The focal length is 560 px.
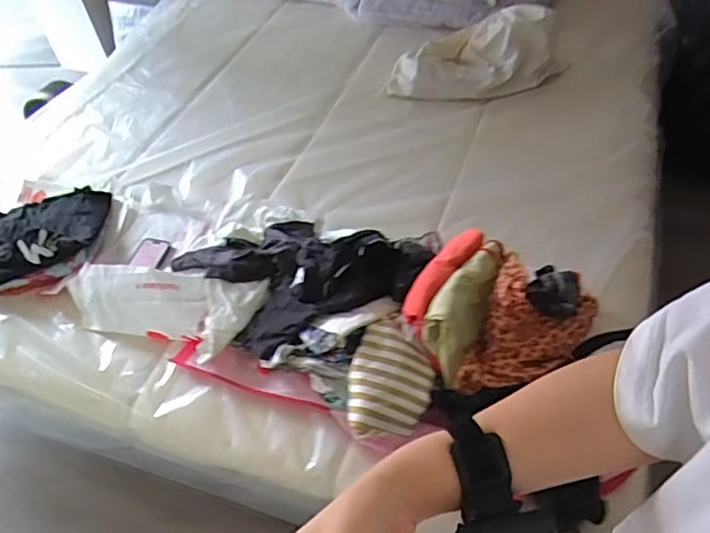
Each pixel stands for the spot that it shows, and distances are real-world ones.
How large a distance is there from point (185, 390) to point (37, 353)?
13.33 inches

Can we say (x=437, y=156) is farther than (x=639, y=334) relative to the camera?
Yes

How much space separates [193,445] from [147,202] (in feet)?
2.240

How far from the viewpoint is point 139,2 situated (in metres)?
2.485

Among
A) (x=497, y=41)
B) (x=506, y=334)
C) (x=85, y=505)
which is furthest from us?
(x=497, y=41)

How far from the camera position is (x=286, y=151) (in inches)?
66.13

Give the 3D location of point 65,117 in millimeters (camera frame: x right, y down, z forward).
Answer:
(-894, -462, 1739)

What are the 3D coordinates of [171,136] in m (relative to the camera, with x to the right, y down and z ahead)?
(-0.556, -0.396, 1.707)

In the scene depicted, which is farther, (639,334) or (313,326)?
(313,326)

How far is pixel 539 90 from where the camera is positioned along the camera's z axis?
5.811 ft

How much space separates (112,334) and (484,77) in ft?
4.155

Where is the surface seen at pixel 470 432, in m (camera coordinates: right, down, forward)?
(0.080, 0.114, 0.387)

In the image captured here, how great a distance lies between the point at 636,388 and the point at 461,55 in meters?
1.506

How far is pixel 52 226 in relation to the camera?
53.51 inches

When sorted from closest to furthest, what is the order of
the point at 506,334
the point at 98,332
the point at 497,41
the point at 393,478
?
the point at 393,478 → the point at 506,334 → the point at 98,332 → the point at 497,41

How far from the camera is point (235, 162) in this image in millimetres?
1638

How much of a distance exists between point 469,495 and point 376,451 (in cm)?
61.0

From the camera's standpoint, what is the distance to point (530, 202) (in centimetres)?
143.7

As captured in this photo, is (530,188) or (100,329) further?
(530,188)

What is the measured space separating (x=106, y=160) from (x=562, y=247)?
4.127 ft

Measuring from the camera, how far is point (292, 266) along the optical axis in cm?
113.4

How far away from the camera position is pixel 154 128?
1.699 m

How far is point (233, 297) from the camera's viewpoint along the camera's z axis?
43.10 inches
